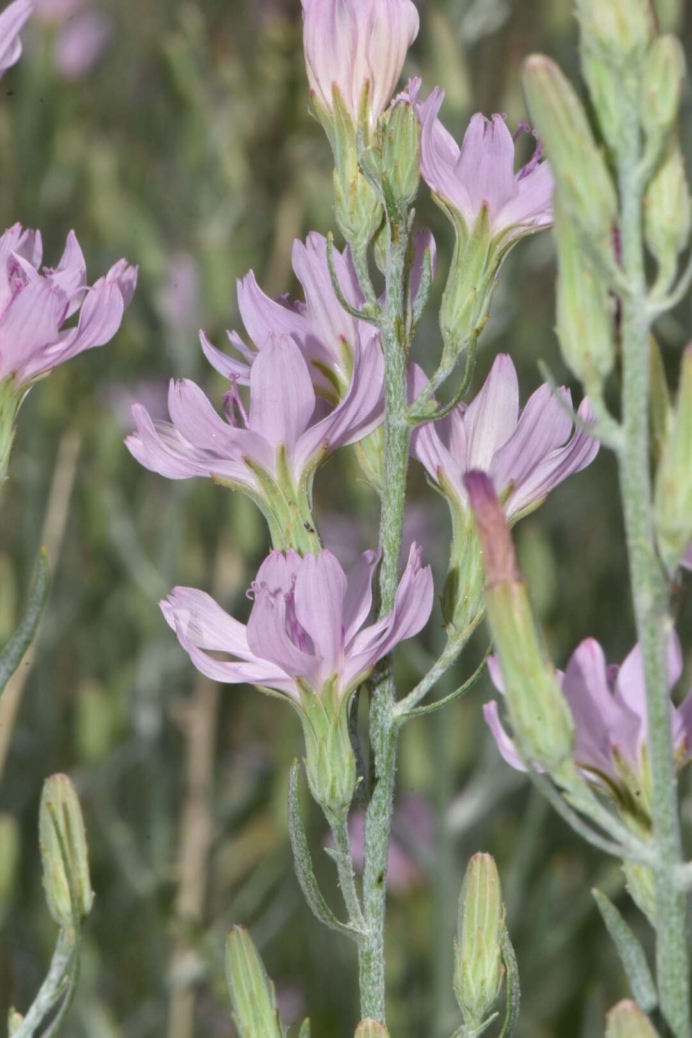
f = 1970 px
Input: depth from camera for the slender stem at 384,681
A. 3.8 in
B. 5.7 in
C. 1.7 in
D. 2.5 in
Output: B.
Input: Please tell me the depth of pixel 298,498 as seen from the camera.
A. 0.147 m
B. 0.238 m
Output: A.
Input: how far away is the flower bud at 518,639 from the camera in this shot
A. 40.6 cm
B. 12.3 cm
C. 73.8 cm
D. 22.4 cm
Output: B.
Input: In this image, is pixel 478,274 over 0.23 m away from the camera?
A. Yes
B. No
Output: B.
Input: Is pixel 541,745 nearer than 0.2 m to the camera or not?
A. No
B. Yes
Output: B.
